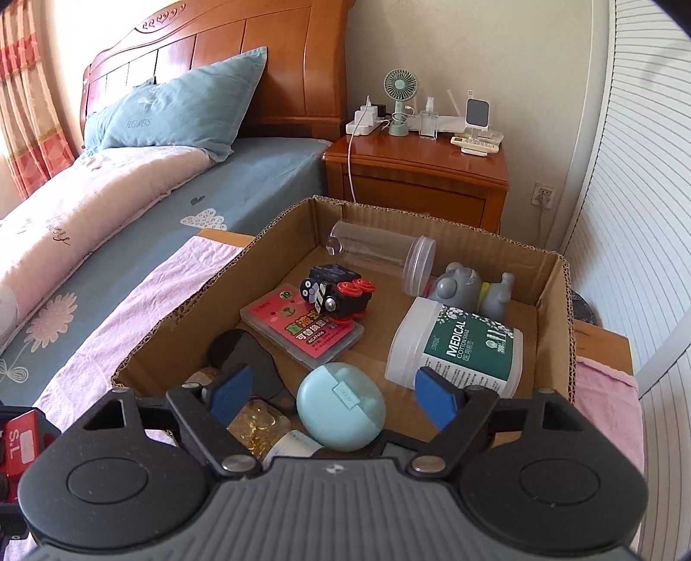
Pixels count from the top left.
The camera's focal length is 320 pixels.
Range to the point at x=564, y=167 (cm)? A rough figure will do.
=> 85 centimeters
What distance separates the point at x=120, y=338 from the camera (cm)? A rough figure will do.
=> 29 centimeters
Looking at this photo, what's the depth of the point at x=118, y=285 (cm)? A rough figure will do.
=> 48 centimeters
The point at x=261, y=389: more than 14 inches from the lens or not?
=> no
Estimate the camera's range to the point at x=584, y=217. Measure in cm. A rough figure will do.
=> 81 centimeters
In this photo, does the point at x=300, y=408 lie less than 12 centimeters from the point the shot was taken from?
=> no
